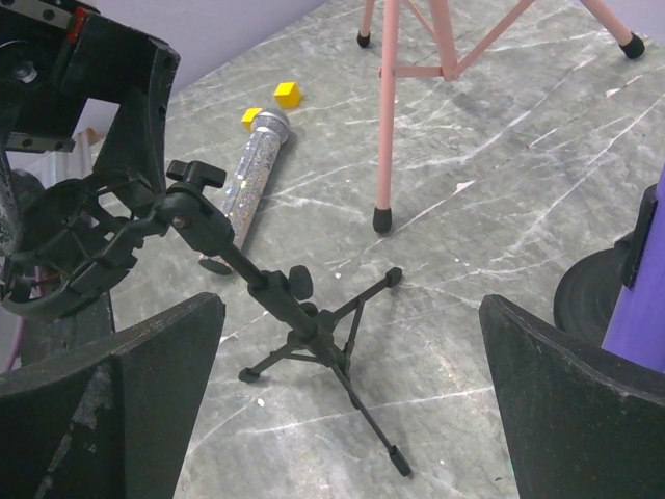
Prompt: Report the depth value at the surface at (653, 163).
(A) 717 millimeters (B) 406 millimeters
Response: B

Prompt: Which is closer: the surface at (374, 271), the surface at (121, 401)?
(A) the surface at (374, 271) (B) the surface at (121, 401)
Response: B

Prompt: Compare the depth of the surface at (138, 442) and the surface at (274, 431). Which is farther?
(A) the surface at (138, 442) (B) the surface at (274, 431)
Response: B

